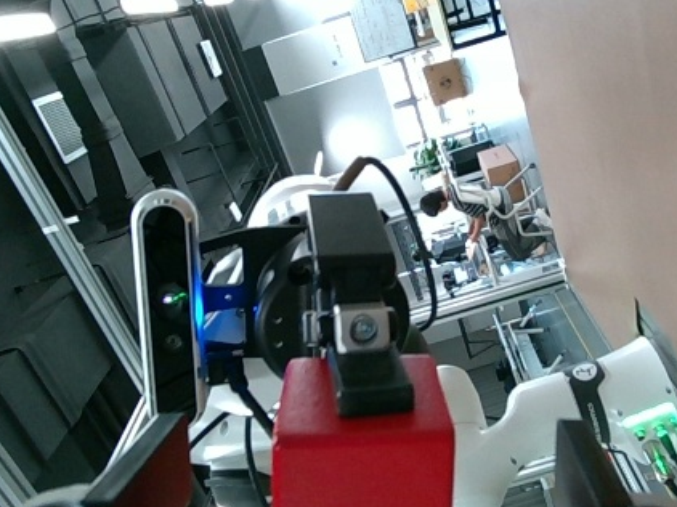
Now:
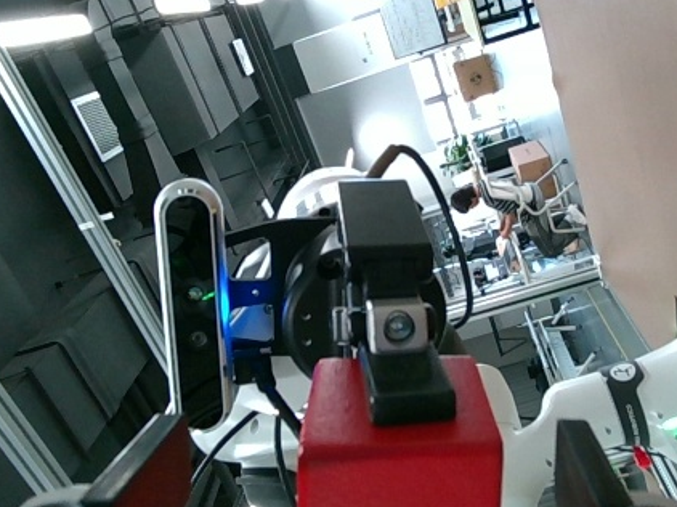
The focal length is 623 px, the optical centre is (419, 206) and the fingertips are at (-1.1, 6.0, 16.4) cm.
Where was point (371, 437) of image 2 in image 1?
[338, 428]
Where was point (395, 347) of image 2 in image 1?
[360, 347]
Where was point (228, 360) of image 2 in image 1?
[202, 362]
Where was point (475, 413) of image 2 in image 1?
[431, 405]
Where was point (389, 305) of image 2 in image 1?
[354, 309]
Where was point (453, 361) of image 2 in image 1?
[413, 360]
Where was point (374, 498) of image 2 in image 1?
[340, 481]
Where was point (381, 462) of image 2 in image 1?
[347, 450]
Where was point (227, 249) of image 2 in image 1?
[201, 256]
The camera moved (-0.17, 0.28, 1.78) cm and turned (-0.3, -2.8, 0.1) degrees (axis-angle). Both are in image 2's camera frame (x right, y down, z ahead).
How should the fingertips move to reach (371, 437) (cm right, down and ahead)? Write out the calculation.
In image 1: (338, 428)
Lens distortion: small
With the camera's turn undone = (338, 428) rotated by (0.3, 2.8, -0.1) degrees = (369, 423)
Disparity in y = 423 − 437 = -14 px
Pixels from centre = 423 − 206 = 217 px
Depth = (focal length × move down − pixels from centre × move ahead) ÷ disparity = (623 × 0.28 − 217 × 1.78) ÷ (-14) = (174.44 − 386.26) ÷ (-14) = -211.82 ÷ (-14) = 15.1 cm
Right of the camera = (x − centre x) × depth ÷ focal length = (371 − 419) × 15.1 ÷ 623 = -1.2 cm
Down from the camera = (y − centre y) × depth ÷ focal length = (437 − 206) × 15.1 ÷ 623 = 5.6 cm
From the fingertips = (right, down, depth) − fingertips = (-1.2, 5.6, 15.1) − (-1.1, 6.0, 16.4) = (-0.1, -0.4, -1.3) cm
Between the fingers? yes
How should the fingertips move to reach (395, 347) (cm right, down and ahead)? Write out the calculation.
In image 1: (360, 347)
Lens distortion: small
With the camera's turn undone = (360, 347) rotated by (0.3, 2.8, -0.1) degrees = (391, 343)
Disparity in x = 391 − 395 = -4 px, too small to triangulate
Depth by eye ≈ 17.3 cm
Right of the camera = (x − centre x) × depth ÷ focal length = (395 − 419) × 17.3 ÷ 623 = -0.7 cm
Down from the camera = (y − centre y) × depth ÷ focal length = (347 − 206) × 17.3 ÷ 623 = 3.9 cm
From the fingertips = (right, down, depth) − fingertips = (-0.7, 3.9, 17.3) − (-1.1, 6.0, 16.4) = (0.4, -2.1, 0.9) cm
Between the fingers? no
